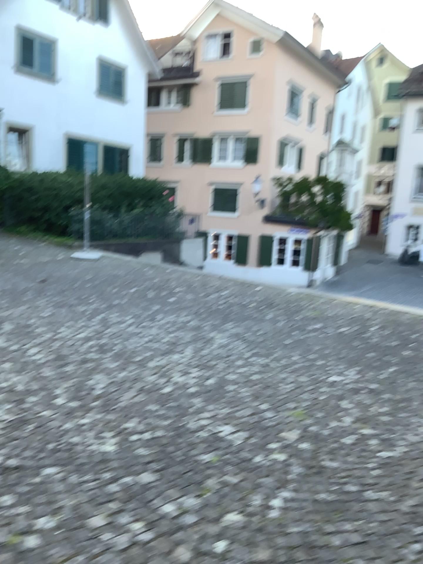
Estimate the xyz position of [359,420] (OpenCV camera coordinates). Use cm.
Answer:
(105, 102, 335)

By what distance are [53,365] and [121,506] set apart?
1966 millimetres

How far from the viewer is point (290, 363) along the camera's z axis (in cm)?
458

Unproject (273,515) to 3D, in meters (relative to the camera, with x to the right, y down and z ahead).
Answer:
(0.28, 1.07, 2.12)

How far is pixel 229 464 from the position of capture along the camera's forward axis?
2521 mm

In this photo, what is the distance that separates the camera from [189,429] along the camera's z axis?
2.90 metres

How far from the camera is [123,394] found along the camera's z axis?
132 inches

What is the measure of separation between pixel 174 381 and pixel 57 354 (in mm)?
1096

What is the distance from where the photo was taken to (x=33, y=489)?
6.98ft

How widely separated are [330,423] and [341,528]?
1194 millimetres

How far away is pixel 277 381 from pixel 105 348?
63.3 inches

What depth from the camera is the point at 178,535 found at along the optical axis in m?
1.92

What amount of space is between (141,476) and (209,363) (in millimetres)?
2028

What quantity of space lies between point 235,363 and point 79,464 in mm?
2220

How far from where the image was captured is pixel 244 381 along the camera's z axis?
12.9 ft

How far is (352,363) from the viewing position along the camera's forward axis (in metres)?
4.84

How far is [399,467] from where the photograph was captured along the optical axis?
2.72 metres

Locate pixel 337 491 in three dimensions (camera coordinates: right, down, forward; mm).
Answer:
(633, 1080, 2377)
